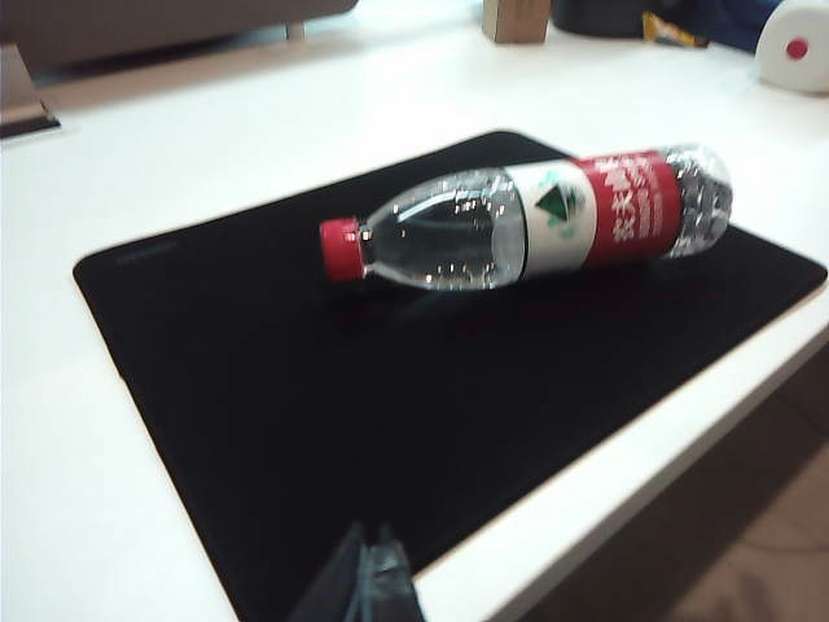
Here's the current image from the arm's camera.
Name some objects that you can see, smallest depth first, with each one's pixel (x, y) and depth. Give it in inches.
1. black desk mat: [285, 407], 10.2 in
2. plastic water bottle: [472, 230], 11.2 in
3. yellow snack packet: [656, 29], 28.7 in

